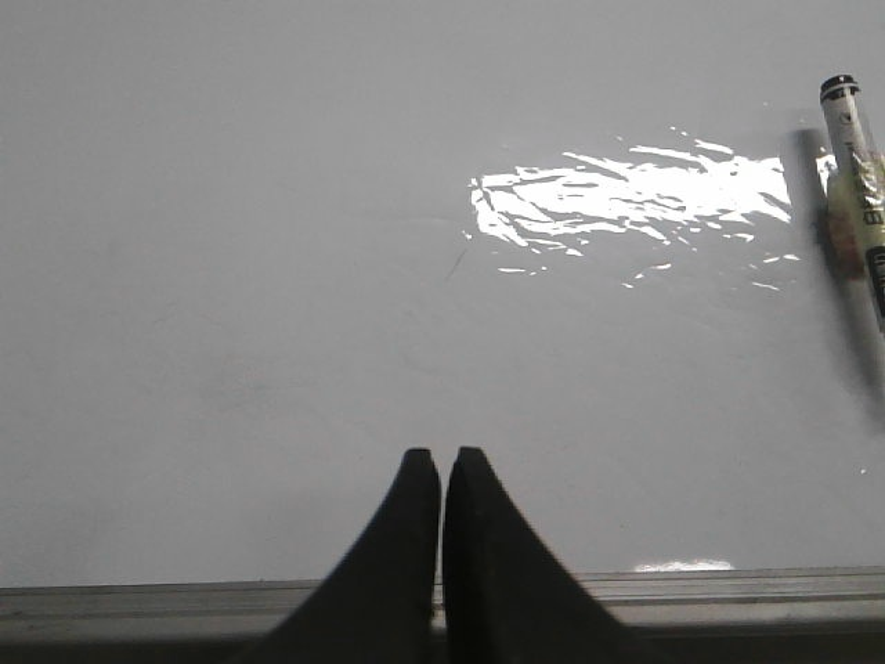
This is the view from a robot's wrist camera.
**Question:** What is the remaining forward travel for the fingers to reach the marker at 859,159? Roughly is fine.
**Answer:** 18 cm

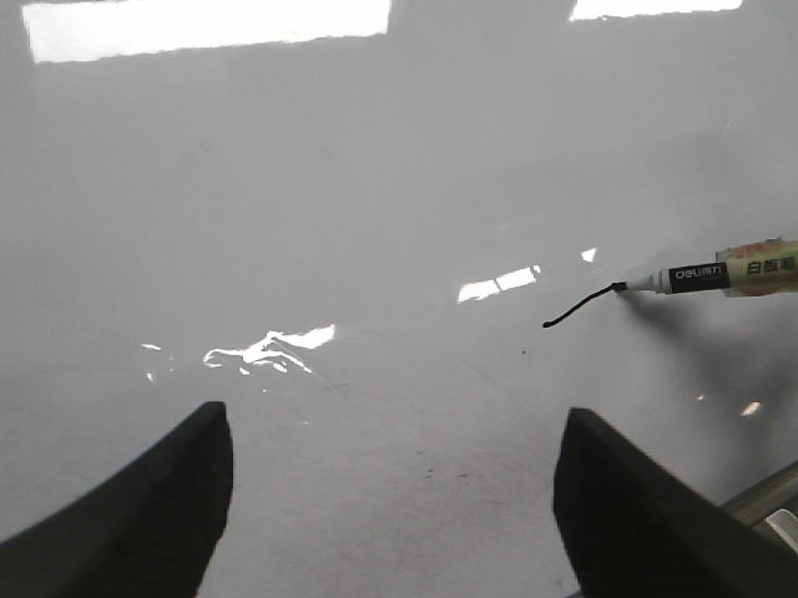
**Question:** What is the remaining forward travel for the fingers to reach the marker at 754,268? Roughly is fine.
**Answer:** 19 cm

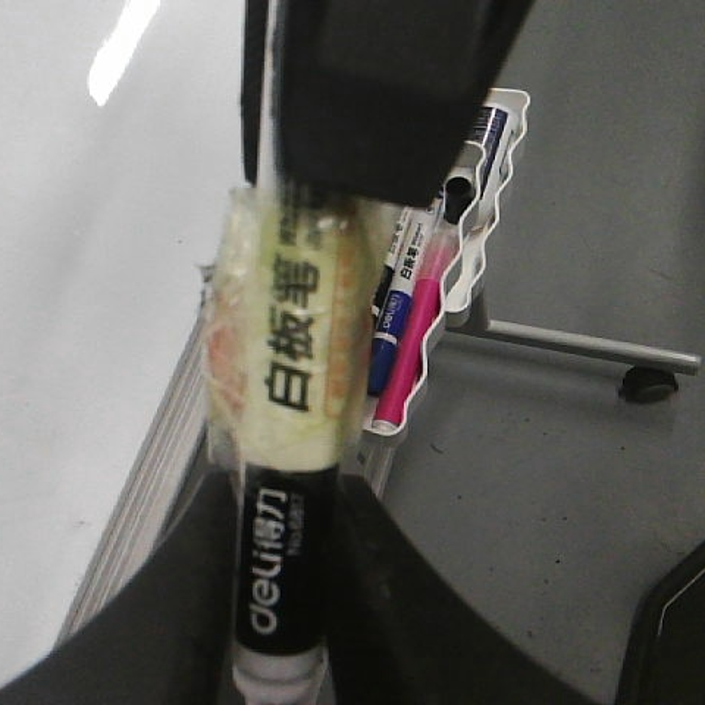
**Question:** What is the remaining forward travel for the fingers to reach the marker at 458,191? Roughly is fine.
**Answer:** 37 cm

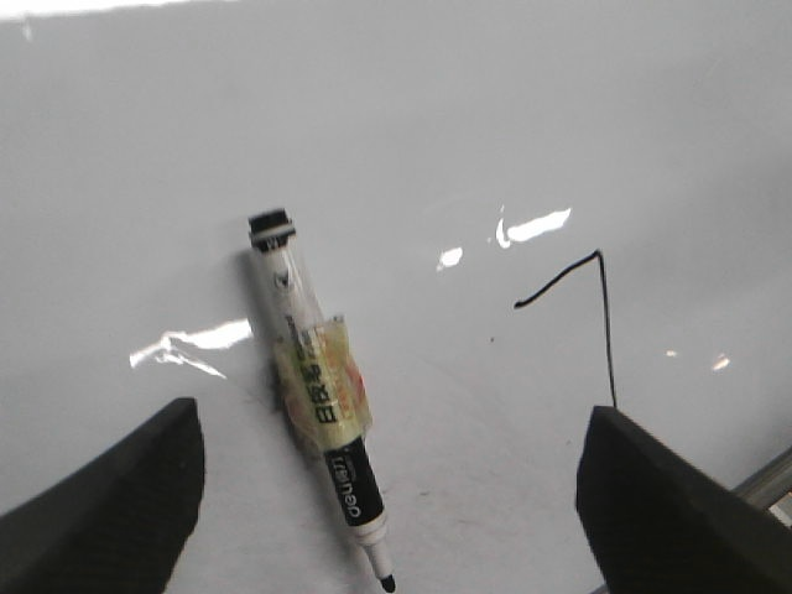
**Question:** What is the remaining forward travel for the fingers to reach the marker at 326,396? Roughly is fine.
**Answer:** 8 cm

